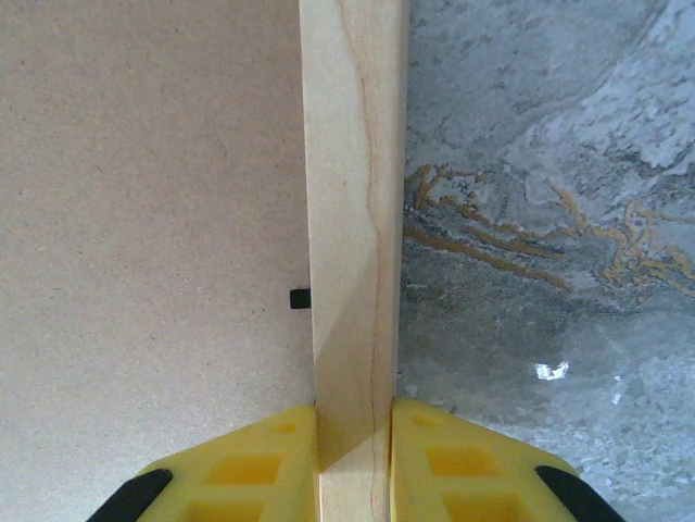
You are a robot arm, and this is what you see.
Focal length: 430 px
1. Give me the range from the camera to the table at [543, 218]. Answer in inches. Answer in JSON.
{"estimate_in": 3.1}
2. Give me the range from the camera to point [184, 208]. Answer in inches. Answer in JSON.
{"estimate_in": 3.7}
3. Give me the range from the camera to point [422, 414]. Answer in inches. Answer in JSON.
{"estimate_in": 3.2}
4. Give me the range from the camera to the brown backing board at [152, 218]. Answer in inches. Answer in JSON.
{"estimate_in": 3.7}
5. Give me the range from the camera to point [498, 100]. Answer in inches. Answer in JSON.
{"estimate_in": 2.9}
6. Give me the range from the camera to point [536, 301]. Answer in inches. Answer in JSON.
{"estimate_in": 3.3}
